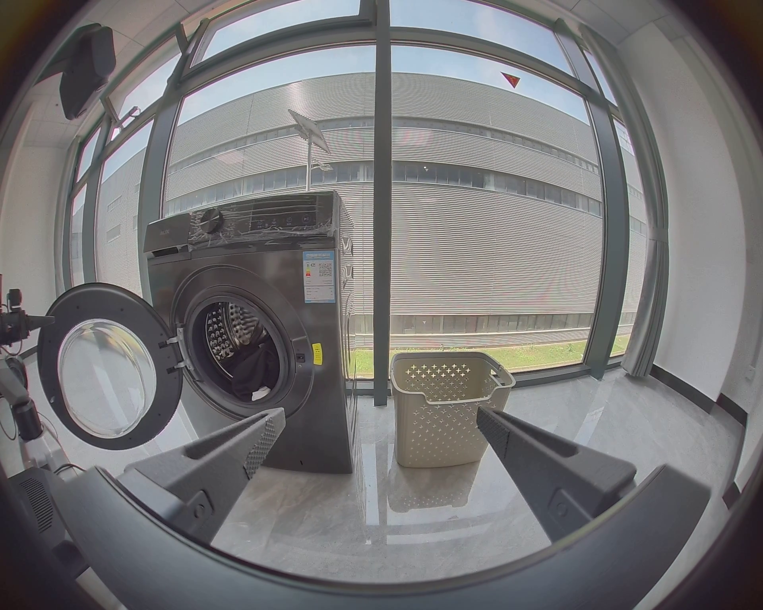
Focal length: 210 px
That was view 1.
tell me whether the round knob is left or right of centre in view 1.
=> left
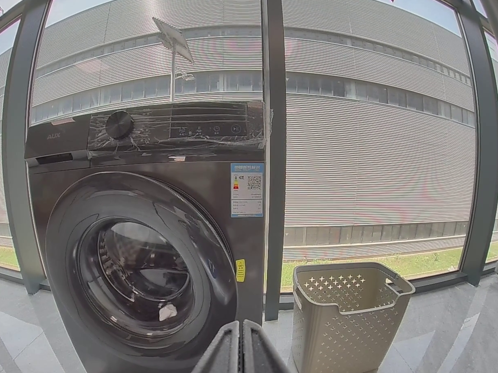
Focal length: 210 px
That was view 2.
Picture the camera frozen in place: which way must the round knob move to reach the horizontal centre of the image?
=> right
